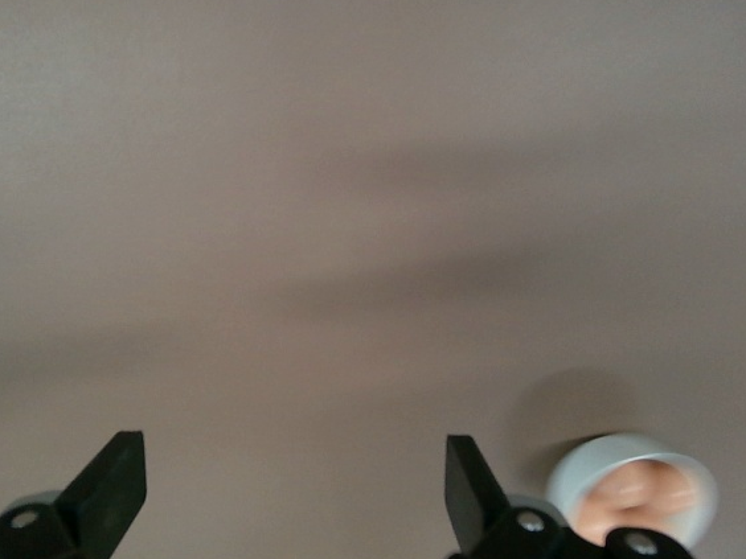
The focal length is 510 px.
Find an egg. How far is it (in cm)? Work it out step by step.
Position in the image: (628, 485)
Opposite edges: (619, 469), (628, 507)
Size in the image = √((628 - 619)² + (507 - 469)²) = 39 px
Actual size ≈ 3.1 cm
Distance from the camera = focal length × actual size / size in the image = 510 × 3.1 / 39 = 40.5 cm
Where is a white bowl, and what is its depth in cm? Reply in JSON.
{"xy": [590, 461], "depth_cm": 41.6}
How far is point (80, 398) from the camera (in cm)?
38.6
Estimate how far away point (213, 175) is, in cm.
35.1
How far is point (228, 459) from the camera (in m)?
0.41
